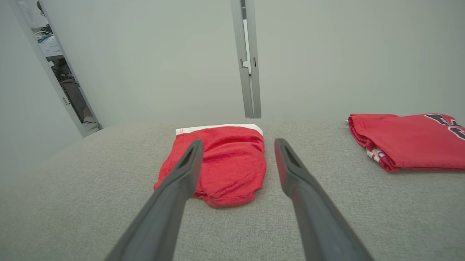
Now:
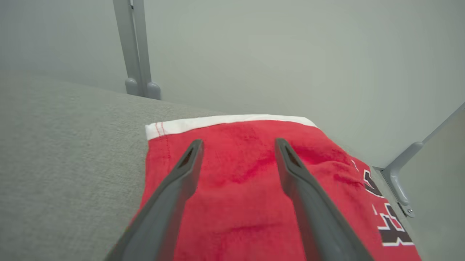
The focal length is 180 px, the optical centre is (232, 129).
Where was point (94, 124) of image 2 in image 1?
[282, 126]
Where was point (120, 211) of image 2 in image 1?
[328, 147]
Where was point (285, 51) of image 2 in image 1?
[365, 71]
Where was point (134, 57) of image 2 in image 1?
[253, 101]
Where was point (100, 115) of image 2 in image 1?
[280, 123]
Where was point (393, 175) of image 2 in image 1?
out of view
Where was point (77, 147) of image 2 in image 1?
[286, 133]
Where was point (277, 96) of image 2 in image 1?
[366, 106]
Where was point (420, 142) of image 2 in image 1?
out of view
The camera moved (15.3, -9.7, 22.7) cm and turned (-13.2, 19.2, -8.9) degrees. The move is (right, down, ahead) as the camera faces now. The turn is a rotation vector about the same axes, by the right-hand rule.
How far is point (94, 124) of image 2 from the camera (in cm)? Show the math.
Same point in image 1: (282, 126)
Lens distortion: small
Without the rotation = (282, 126) rotated by (13.2, -19.2, 8.9) degrees = (224, 87)
Parallax in x = 224 − 94 = 130 px
Pixels from centre = 224 − 232 = -8 px
Depth = (focal length × move right − pixels from centre × move ahead) / parallax = (180 × 15.3 − (-8) × 22.7) / 130 = (2754 − (-181.6)) / 130 = 2935.6 / 130 = 22.6 cm
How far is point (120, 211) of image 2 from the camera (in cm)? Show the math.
Same point in image 1: (328, 147)
Lens distortion: small
Without the rotation = (328, 147) rotated by (13.2, -19.2, 8.9) degrees = (260, 114)
Parallax in x = 260 − 120 = 140 px
Pixels from centre = 260 − 232 = 28 px
Depth = (focal length × move right − pixels from centre × move ahead) / parallax = (180 × 15.3 − 28 × 22.7) / 140 = (2754 − 635.6) / 140 = 2118.4 / 140 = 15.1 cm
